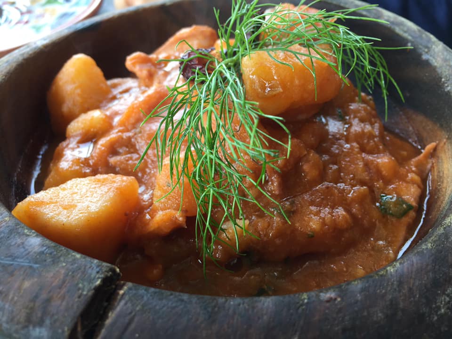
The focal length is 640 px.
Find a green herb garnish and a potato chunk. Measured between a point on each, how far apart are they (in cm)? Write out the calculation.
Green herb garnish: pixel (393, 205), depth ≈ 21.3 cm
Potato chunk: pixel (84, 213), depth ≈ 19.6 cm
Offset across the image ≈ 9.9 cm
Depth offset = 21.3 − 19.6 = 1.7 cm
Distance = √(offset across the image² + depth offset²) = √(9.9² + 1.7²) = 10.0 cm
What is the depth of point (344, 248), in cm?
20.8
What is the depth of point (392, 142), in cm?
24.5
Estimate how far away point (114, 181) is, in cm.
20.6
